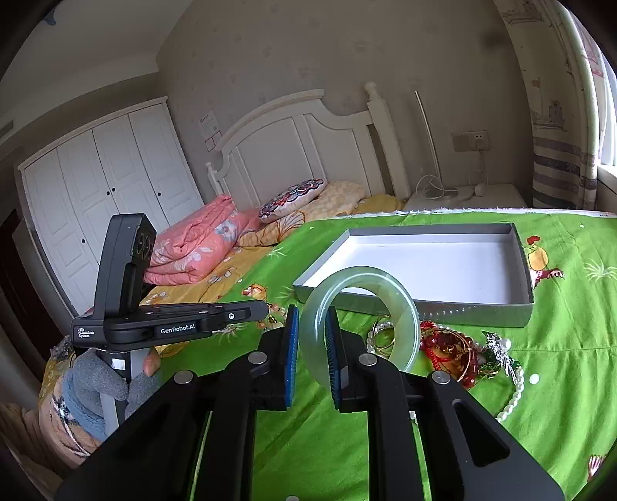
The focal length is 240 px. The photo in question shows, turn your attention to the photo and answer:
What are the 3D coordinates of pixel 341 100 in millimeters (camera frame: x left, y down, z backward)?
(-158, -778, -1004)

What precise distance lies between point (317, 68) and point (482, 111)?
0.83 m

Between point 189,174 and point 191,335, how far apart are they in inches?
96.00

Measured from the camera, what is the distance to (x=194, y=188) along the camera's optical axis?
2.16m

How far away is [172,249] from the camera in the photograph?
39.14 inches

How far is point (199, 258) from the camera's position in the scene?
40.47 inches

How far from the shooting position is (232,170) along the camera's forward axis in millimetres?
1676

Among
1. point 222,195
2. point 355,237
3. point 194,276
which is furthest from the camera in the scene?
point 222,195

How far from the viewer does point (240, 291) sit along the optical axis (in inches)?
16.45

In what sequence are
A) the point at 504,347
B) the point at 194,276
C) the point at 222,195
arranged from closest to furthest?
the point at 504,347
the point at 194,276
the point at 222,195

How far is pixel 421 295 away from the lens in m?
0.26

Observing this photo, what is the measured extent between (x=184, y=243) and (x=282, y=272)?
80.5 centimetres

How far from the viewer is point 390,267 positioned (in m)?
0.33

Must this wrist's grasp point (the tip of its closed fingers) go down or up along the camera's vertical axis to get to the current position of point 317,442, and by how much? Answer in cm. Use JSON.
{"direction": "down", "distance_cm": 11.5}

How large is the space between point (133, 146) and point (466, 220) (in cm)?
251.5

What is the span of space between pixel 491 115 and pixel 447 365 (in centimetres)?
104.7

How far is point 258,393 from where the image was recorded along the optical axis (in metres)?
0.07

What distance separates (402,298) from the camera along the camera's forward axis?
0.418 feet

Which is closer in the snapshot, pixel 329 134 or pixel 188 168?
pixel 329 134

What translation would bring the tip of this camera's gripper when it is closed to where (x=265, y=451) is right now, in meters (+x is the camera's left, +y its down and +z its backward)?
(0.040, 0.132, -0.021)

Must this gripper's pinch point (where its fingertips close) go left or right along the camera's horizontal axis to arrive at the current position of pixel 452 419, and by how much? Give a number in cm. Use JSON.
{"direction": "right", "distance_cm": 3.9}

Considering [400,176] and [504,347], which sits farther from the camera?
[400,176]

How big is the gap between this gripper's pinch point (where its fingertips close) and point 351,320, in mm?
150

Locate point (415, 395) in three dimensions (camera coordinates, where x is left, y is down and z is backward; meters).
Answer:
(-0.036, 0.048, -0.065)

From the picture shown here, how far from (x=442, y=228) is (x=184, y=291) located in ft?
3.46

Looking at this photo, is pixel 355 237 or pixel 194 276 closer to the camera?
pixel 355 237

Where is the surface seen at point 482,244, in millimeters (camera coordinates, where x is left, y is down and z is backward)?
(-252, -15, -281)
